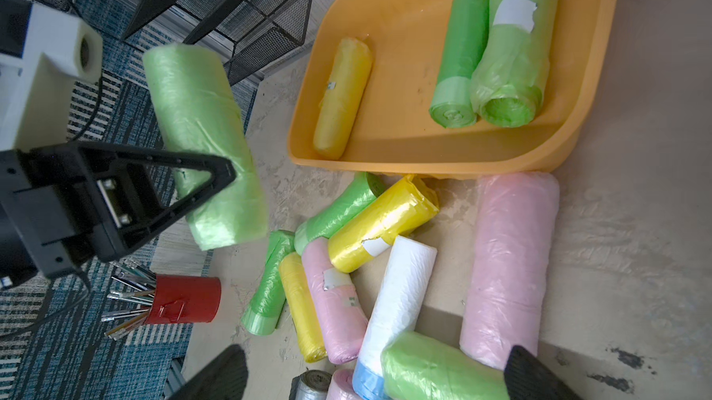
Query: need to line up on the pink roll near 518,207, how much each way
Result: 104 mm to the right and 3 mm up, then it's aligned.
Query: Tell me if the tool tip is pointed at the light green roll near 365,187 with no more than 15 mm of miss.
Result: No.
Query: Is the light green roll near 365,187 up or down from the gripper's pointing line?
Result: For pointing at the light green roll near 365,187, the required vertical shift in the gripper's frame is down.
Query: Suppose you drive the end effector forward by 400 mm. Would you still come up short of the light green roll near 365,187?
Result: No.
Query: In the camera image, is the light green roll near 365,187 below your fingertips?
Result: No.
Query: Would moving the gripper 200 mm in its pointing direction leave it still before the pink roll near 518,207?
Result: No.
